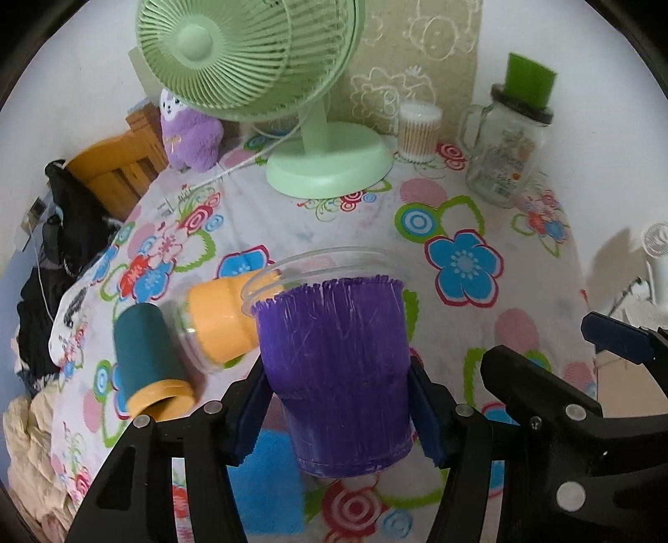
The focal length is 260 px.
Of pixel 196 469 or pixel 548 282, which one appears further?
pixel 548 282

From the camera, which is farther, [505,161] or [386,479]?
[505,161]

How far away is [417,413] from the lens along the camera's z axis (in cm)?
8.7

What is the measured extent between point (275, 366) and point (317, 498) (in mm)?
147

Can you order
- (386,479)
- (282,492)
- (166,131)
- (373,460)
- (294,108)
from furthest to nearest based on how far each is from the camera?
(166,131) → (294,108) → (386,479) → (282,492) → (373,460)

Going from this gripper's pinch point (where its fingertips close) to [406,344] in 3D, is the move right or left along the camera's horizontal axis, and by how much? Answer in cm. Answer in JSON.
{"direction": "right", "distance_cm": 2.9}

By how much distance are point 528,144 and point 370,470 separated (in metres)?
0.298

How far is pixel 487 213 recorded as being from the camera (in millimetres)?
258

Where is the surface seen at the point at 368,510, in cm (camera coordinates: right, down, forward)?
(2.5, 16.9, 14.2)

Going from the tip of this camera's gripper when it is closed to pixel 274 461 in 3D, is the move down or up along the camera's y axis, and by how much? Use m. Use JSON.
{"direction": "down", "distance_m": 0.070}

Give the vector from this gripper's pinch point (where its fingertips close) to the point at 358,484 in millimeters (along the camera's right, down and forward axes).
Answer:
(17, 112, 24)

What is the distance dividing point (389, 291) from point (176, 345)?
0.752 feet

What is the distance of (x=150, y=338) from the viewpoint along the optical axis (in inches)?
7.03

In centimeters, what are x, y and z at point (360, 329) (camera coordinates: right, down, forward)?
(0.8, 1.3, 8.5)

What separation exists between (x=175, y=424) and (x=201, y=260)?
23.7 cm

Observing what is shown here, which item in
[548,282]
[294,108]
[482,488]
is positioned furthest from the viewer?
[548,282]

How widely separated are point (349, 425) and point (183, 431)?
0.059 metres

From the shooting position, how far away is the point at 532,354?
181 mm

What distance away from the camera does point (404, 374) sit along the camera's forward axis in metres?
0.093

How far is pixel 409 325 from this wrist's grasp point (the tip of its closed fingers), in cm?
10.1

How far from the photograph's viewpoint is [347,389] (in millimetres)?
81

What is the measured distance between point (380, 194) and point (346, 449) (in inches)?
10.61

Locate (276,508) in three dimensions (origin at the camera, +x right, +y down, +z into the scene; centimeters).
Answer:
(-3.5, 12.8, 10.8)

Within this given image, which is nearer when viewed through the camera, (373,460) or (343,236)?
(373,460)

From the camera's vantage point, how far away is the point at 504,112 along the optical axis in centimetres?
16.5

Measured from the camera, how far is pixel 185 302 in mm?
162

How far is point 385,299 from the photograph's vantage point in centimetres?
9.4
